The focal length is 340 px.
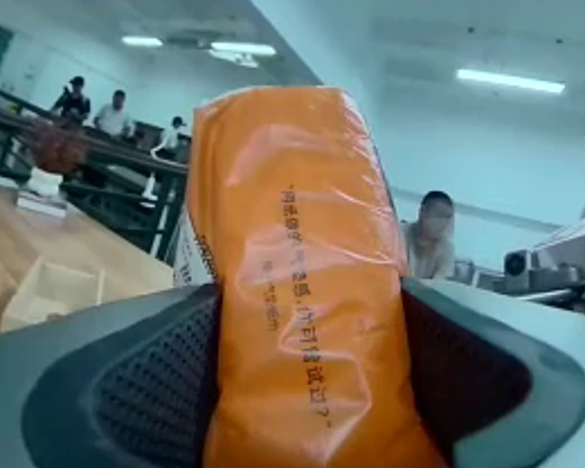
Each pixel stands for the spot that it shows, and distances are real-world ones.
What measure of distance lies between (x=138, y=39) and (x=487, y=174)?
6.451 meters

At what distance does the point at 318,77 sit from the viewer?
3059mm

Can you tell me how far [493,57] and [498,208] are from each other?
2107 mm

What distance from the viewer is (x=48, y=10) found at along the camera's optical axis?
4518mm

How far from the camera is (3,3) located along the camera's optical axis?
3.852 meters

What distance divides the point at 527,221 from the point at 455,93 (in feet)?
7.083

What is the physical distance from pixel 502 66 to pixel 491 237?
7.900 feet

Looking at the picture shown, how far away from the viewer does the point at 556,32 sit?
280.2cm

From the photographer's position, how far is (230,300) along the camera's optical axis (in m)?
0.097

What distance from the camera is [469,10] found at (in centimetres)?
297.2

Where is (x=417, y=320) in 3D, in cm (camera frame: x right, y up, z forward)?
(3.3, -2.4, 9.2)

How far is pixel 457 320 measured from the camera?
0.248 ft

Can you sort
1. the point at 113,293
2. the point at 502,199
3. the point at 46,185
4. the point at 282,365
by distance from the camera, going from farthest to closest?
the point at 502,199 → the point at 46,185 → the point at 113,293 → the point at 282,365

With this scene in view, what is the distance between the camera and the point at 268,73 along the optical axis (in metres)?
5.142

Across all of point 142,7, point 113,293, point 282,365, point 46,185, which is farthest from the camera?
point 142,7

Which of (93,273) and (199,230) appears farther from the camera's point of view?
(93,273)

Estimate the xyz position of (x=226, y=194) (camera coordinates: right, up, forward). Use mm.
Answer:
(-20, 11, 101)

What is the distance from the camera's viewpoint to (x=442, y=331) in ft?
0.268

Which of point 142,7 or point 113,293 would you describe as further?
point 142,7

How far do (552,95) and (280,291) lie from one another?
5686 millimetres

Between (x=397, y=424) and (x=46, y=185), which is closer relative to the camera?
(x=397, y=424)

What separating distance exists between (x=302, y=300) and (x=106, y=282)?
81.1 centimetres

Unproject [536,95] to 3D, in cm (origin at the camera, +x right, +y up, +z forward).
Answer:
(361.3, 178.7, 403.7)
